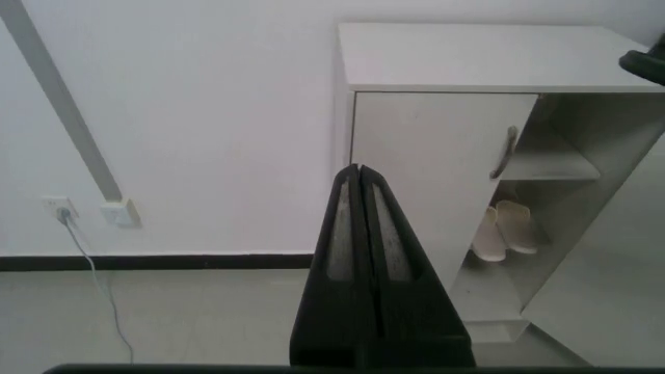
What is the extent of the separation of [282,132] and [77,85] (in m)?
0.452

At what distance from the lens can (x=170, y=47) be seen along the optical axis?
27.38 inches

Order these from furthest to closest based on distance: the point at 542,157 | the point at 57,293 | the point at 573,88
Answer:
the point at 57,293
the point at 542,157
the point at 573,88

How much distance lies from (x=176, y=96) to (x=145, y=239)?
0.532 metres

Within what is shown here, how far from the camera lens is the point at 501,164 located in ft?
1.777

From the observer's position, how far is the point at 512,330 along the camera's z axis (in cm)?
103.2

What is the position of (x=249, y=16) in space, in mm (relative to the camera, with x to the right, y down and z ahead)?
(-157, -343, 665)

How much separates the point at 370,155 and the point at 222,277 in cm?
83.6

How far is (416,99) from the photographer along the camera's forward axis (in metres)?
0.461

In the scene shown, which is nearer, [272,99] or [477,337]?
[272,99]

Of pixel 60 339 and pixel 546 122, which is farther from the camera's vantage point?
pixel 60 339

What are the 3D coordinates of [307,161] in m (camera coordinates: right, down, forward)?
(-0.061, -0.079, 0.893)

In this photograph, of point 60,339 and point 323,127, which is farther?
point 60,339

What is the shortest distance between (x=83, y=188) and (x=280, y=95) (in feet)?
2.034

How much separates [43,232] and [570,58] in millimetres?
1402

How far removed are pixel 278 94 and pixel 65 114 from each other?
484 mm

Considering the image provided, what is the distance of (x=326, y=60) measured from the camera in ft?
2.370

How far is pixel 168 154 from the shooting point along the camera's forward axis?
0.864 meters

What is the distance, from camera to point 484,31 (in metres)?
0.643

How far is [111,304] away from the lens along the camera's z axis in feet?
3.548

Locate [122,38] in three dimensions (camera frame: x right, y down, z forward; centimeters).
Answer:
(-41.7, -30.7, 68.2)

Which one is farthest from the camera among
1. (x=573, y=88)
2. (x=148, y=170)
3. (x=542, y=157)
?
(x=148, y=170)

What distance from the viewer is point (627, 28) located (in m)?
0.718
